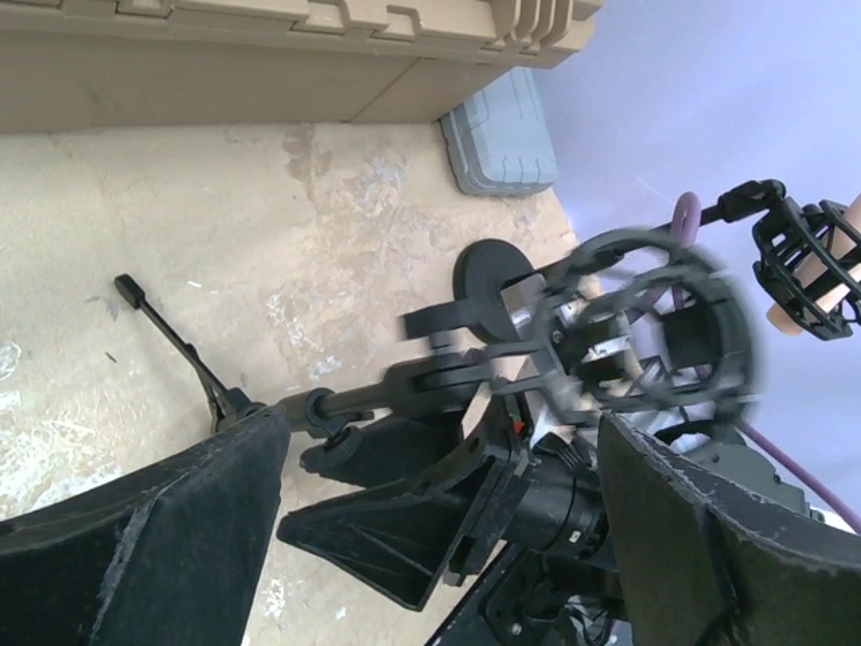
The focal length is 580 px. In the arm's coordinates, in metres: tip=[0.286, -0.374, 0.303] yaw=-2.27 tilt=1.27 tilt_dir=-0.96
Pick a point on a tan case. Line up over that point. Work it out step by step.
Tan case: pixel (19, 66)
Going straight down, the gripper lands at: (164, 483)
Error right in the picture ≈ -0.116 m
Error up in the picture ≈ 0.180 m
Picture right, in the arm's axes = (cos(yaw), sin(yaw)) = (cos(-2.27), sin(-2.27)) = (-0.644, -0.765)
Picture up, in the arm's axes = (-sin(yaw), cos(yaw)) = (0.765, -0.644)
Move = error right × picture right + error up × picture up = -0.116 × (-0.644, -0.765) + 0.180 × (0.765, -0.644) = (0.212, -0.027) m
New position = tip + move = (0.286, -0.374) + (0.212, -0.027) = (0.498, -0.401) m
Distance to move = √(0.212² + (-0.027)²) = 0.214 m
Lined up before the move (within 0.02 m)? 0.214 ≥ 0.02, so no
